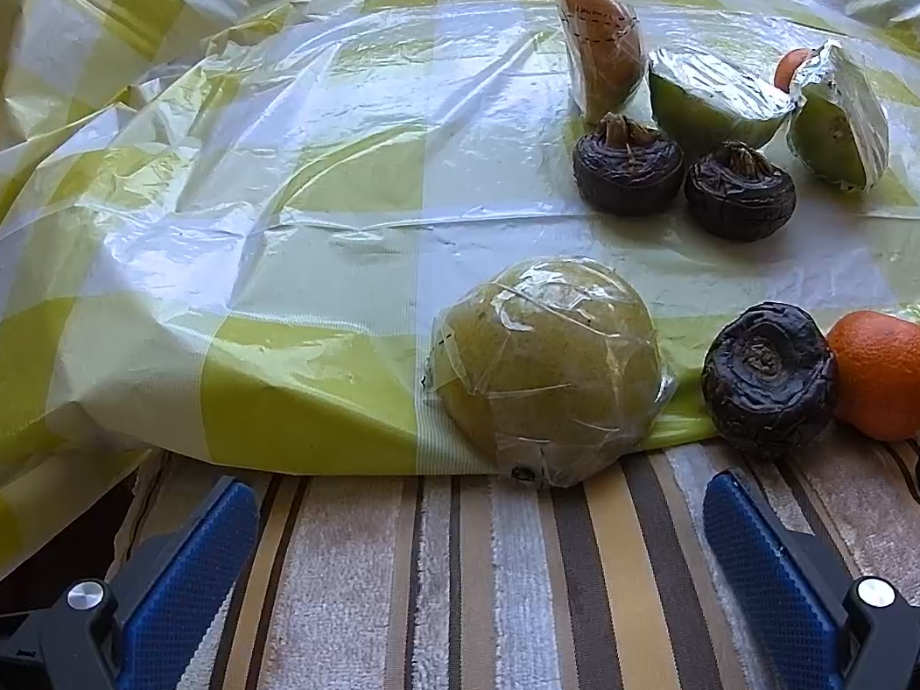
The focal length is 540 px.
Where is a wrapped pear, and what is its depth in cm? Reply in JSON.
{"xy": [547, 380], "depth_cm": 11.6}
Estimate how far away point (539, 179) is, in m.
0.197
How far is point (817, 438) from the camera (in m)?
0.121
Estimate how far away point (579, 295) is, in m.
0.125
